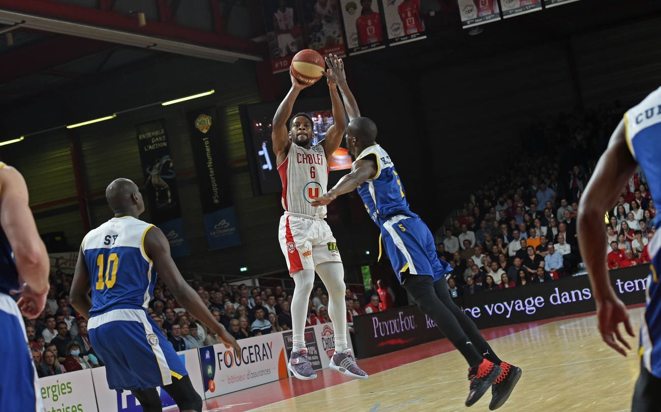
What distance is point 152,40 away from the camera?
15.4 meters

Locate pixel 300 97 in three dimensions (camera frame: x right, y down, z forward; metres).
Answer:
(-0.81, -2.90, 18.31)

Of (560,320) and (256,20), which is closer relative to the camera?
(560,320)

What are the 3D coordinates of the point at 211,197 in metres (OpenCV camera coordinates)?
(-3.61, -0.26, 20.89)

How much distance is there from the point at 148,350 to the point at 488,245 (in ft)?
47.8

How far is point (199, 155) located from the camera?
2094cm

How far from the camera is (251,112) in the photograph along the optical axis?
17.3 metres

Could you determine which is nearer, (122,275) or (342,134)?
(122,275)

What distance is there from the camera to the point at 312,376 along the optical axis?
5.89 m

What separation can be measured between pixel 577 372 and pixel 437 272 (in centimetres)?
202

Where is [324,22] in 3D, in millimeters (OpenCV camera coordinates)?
(-152, -4402, 16422)

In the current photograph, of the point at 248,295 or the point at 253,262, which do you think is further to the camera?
the point at 253,262

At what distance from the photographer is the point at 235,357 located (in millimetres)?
11695

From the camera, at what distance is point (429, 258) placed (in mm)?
5480

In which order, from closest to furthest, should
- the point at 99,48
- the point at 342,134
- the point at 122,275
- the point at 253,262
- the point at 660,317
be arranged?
the point at 660,317
the point at 122,275
the point at 342,134
the point at 99,48
the point at 253,262

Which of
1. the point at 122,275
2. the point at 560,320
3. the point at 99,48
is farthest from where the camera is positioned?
the point at 99,48

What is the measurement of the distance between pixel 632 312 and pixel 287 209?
8500 millimetres

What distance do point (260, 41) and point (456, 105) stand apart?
9.54m

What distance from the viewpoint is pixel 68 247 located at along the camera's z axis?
22594 mm

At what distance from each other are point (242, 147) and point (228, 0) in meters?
4.45

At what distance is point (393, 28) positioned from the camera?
1548 centimetres

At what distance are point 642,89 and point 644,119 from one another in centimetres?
2323

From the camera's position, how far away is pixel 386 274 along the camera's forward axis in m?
22.1
